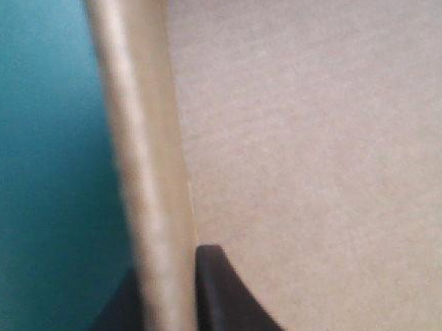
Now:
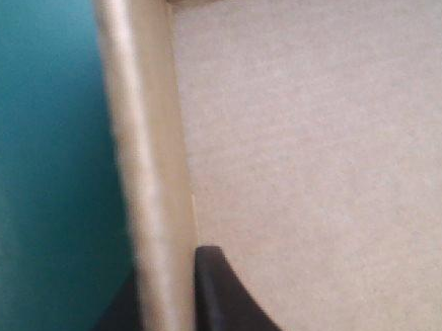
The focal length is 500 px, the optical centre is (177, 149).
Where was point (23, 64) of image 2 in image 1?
[4, 75]
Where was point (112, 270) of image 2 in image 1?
[81, 238]
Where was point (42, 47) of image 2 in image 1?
[18, 61]
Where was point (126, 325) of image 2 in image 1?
on the gripper
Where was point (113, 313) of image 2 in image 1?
on the gripper
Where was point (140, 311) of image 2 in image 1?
on the gripper
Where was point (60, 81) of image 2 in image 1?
[33, 88]
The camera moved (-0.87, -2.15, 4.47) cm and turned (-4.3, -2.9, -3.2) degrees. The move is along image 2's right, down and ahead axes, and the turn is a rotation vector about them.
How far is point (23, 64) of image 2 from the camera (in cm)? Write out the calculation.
In image 1: (4, 75)
Lens distortion: small
With the camera's turn undone = (4, 75) rotated by (4.3, 2.9, 3.2) degrees = (35, 29)
Shift in y = 29 - 64 = -35 px
Pixels from centre = 29 - 149 = -120 px
Depth = (focal length * move down - pixels from centre * move ahead) / shift = (500 * (-2.15) - (-120) * 4.47) / (-35) = (-1075 - (-536.4)) / (-35) = -538.6 / (-35) = 15.4 cm
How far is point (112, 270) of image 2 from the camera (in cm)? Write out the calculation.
In image 1: (81, 238)
Lens distortion: small
With the camera's turn undone = (81, 238) rotated by (4.3, 2.9, 3.2) degrees = (104, 194)
Shift in y = 194 - 270 = -76 px
Pixels from centre = 194 - 149 = 45 px
Depth = (focal length * move down - pixels from centre * move ahead) / shift = (500 * (-2.15) - 45 * 4.47) / (-76) = (-1075 - 201.15) / (-76) = -1276.15 / (-76) = 16.8 cm
